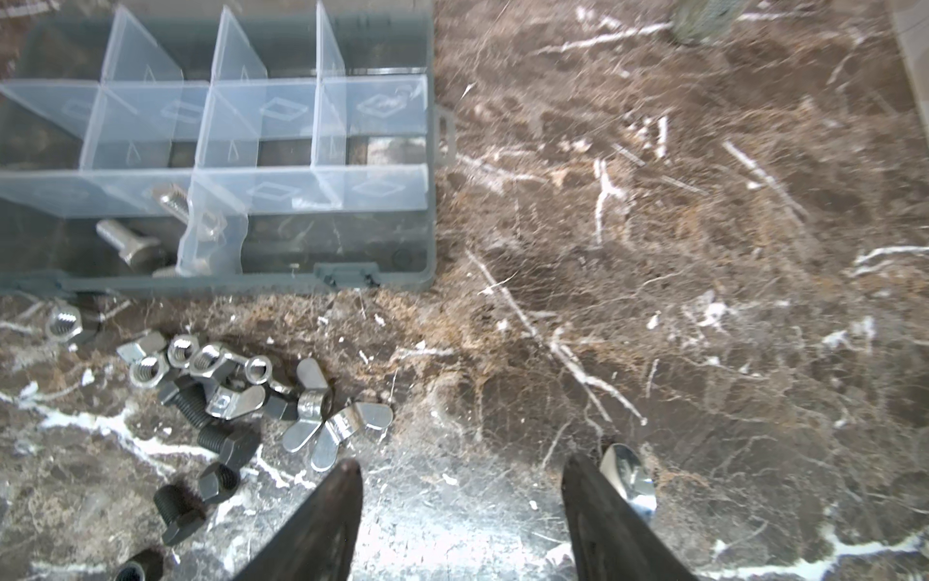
[INFO] the shiny spoon depth along approach from the gripper tips: 2.7 inches
[INFO] side offset from the jaws to the shiny spoon: 4.1 inches right
[INFO] vertical TCP jog to the shiny spoon in wrist frame: 4.0 inches down
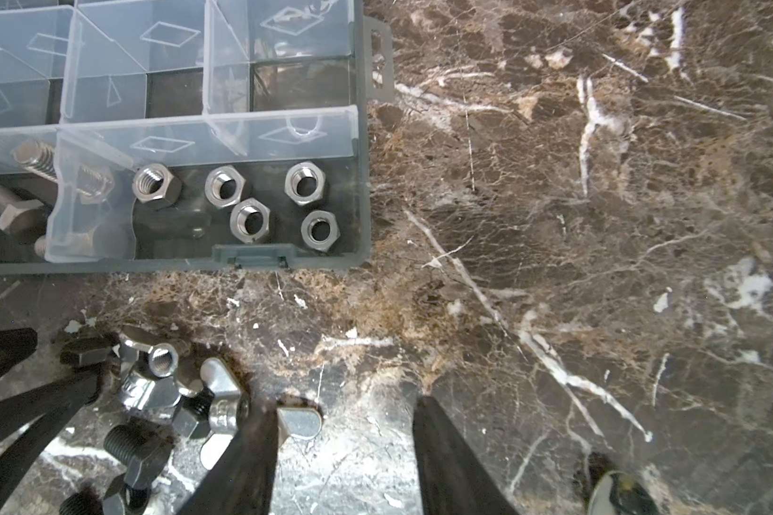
[INFO] the wing-nut wing @ 299,423 depth along approach from the gripper tips: 2.1 inches
[INFO] side offset from the jaws to the wing-nut wing @ 299,423: 1.0 inches left
[INFO] vertical TCP jog to the spoon @ 620,493 in wrist frame: 3.3 inches down
